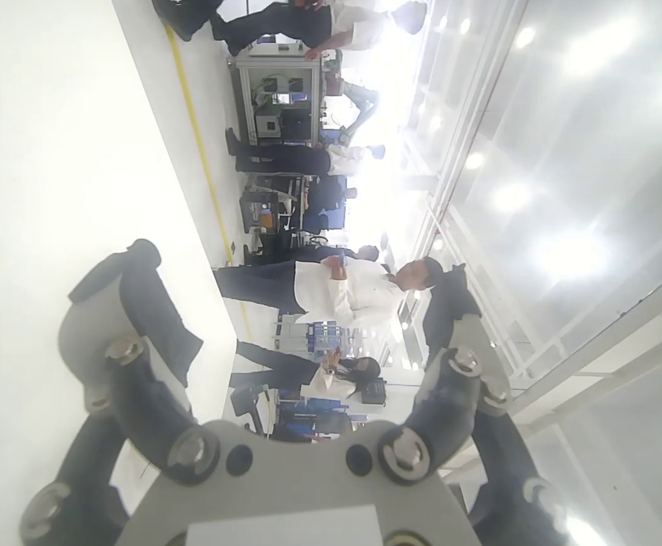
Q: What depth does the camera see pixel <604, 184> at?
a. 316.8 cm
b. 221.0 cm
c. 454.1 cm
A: a. 316.8 cm
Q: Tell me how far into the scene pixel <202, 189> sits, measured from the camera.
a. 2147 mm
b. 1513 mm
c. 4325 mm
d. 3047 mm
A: a. 2147 mm
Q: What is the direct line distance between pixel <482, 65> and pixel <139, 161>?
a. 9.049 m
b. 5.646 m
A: b. 5.646 m
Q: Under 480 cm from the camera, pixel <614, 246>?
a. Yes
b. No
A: a. Yes
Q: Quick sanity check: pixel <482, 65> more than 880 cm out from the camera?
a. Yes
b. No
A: b. No
